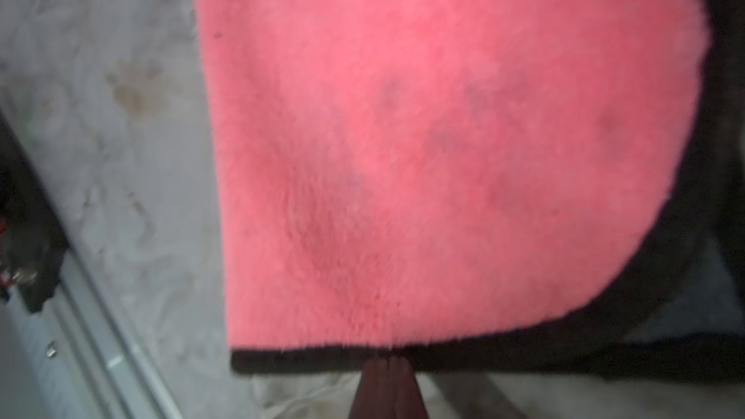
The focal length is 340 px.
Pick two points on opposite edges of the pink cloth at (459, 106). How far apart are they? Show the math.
True size ≈ 15.1 cm
Opposite edges: (211, 114), (696, 99)
Size in pixels = √((696 − 211)² + (114 − 99)²) = 485 px
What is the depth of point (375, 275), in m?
0.107
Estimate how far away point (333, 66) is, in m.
0.112
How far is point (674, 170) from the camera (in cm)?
7.5
